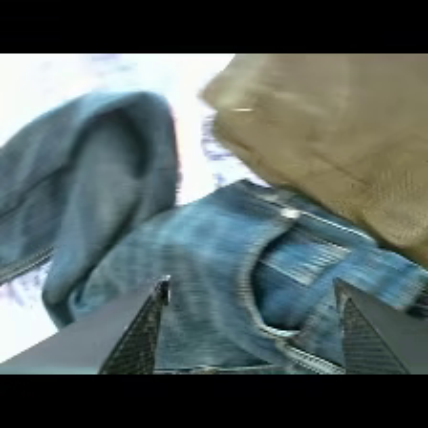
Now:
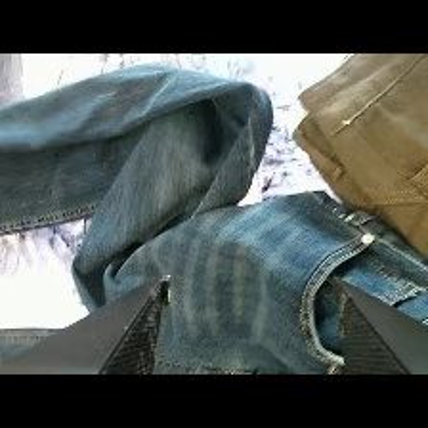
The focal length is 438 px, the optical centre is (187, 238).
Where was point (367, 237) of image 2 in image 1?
[293, 213]
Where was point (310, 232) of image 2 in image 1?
[237, 218]
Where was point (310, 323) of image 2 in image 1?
[247, 303]
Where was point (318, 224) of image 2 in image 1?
[244, 210]
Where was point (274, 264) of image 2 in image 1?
[208, 256]
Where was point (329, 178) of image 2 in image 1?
[251, 166]
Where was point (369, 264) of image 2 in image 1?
[299, 237]
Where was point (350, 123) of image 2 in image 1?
[251, 110]
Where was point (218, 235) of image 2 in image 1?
[157, 241]
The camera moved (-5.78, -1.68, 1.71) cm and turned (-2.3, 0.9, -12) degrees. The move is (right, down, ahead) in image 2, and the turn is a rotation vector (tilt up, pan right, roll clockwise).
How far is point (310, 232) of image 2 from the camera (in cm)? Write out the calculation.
Match in image 1: (237, 218)
Lens distortion: small
With the camera's turn undone = (237, 218) rotated by (2.3, -0.9, 12) degrees = (235, 211)
Disparity in x = 235 - 310 = -75 px
Pixels from centre = 235 - 187 = 48 px
Depth = (focal length × move right - pixels from centre × move ahead) / disparity = (438 × (-5.78) - 48 × 1.71) / (-75) = (-2531.64 - 82.08) / (-75) = -2613.72 / (-75) = 34.8 cm
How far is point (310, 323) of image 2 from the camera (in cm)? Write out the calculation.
Match in image 1: (247, 303)
Lens distortion: small
With the camera's turn undone = (247, 303) rotated by (2.3, -0.9, 12) degrees = (227, 295)
Disparity in x = 227 - 310 = -83 px
Pixels from centre = 227 - 187 = 40 px
Depth = (focal length × move right - pixels from centre × move ahead) / disparity = (438 × (-5.78) - 40 × 1.71) / (-83) = (-2531.64 - 68.4) / (-83) = -2600.04 / (-83) = 31.3 cm
